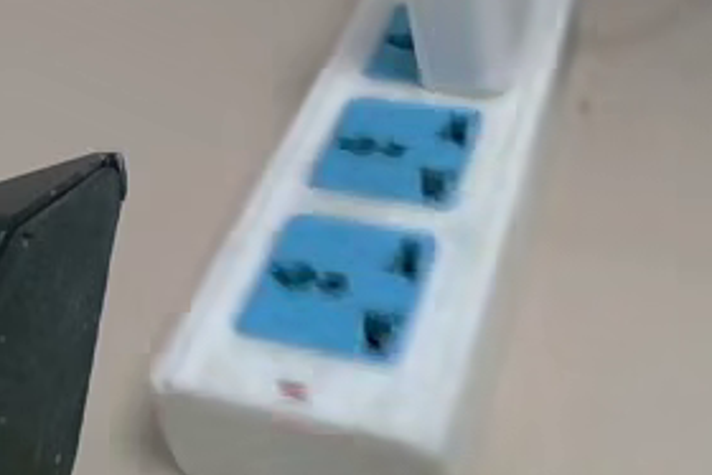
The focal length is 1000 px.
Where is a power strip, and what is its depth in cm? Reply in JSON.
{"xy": [316, 382], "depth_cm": 19.0}
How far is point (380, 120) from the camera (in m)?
0.243
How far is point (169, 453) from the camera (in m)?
0.218
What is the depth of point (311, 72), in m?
0.314
